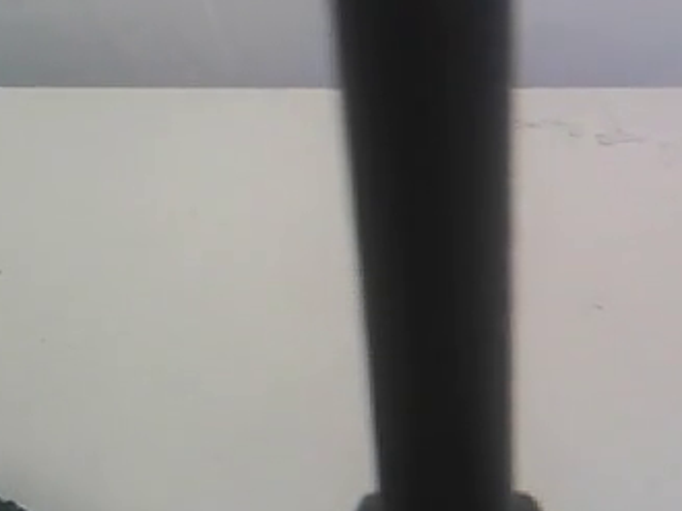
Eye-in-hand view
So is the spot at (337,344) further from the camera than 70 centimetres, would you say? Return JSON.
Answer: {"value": false}
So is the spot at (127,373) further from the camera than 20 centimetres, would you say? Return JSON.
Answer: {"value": true}
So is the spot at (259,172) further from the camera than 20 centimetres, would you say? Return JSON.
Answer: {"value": true}
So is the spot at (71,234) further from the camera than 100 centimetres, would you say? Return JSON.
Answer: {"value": false}
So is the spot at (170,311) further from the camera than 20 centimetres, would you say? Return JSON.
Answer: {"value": true}
